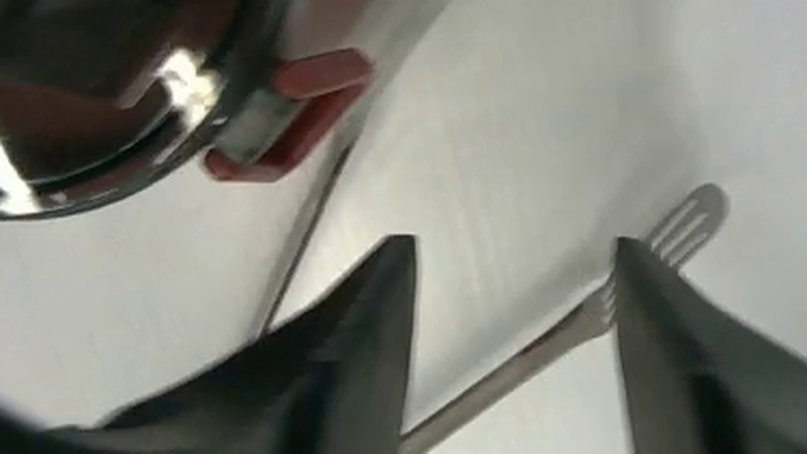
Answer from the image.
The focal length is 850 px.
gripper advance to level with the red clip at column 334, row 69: 5 cm
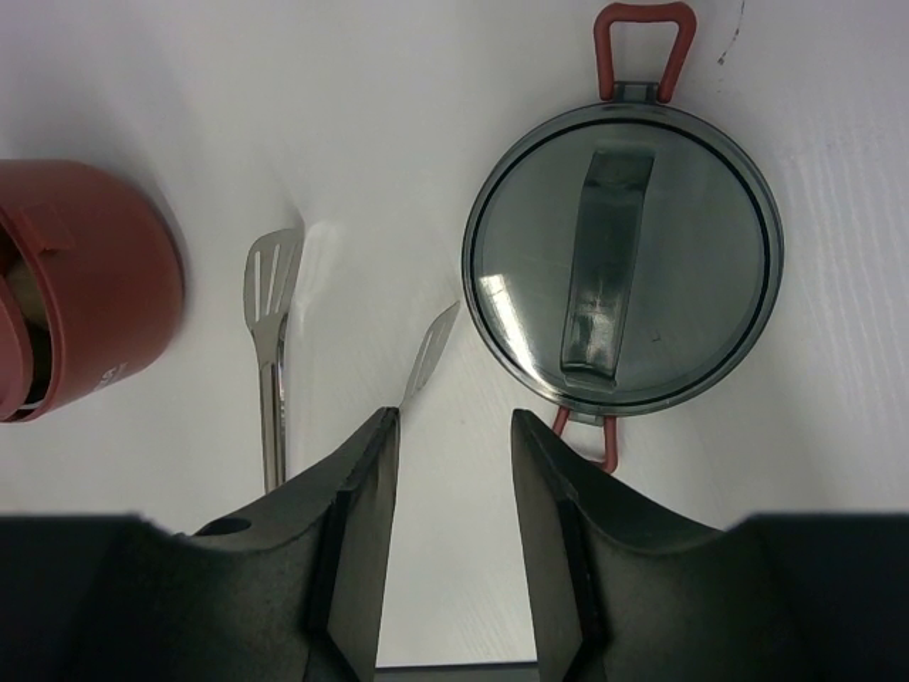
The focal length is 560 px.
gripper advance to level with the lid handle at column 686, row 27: 15 cm
